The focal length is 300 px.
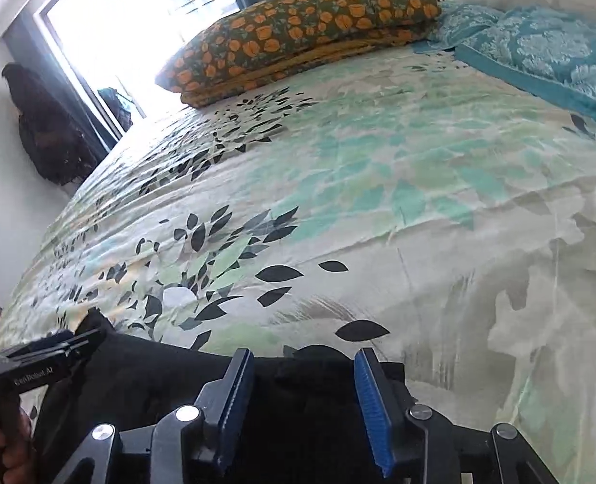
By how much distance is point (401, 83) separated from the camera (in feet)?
1.626

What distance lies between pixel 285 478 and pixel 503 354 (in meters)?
0.130

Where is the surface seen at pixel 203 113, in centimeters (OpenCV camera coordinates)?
(-31.4, -43.8, 88.7)

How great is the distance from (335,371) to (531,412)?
0.110 meters

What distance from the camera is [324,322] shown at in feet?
0.591

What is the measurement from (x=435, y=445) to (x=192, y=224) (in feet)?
1.148

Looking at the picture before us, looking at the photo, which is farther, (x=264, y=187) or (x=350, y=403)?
(x=264, y=187)

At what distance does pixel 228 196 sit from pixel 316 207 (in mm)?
142

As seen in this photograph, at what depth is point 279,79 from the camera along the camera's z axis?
87.6 cm

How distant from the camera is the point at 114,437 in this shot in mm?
57

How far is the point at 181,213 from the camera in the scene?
15.34 inches

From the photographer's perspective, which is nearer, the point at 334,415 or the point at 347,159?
the point at 334,415

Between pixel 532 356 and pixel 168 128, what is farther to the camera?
pixel 168 128

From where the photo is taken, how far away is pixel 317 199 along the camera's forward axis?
11.61 inches

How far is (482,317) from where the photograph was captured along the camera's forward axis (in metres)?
0.139

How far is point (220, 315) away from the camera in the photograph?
0.715 ft

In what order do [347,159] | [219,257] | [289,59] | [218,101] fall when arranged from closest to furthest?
[219,257] < [347,159] < [289,59] < [218,101]

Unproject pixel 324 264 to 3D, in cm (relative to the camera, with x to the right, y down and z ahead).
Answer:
(2.0, 1.7, 22.1)

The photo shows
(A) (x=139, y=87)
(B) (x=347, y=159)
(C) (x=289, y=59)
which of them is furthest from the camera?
(A) (x=139, y=87)

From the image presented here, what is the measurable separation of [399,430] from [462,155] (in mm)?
284

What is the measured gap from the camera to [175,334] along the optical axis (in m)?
0.220

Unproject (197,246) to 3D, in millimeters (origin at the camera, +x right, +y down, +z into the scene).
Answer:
(-110, 3, 311)
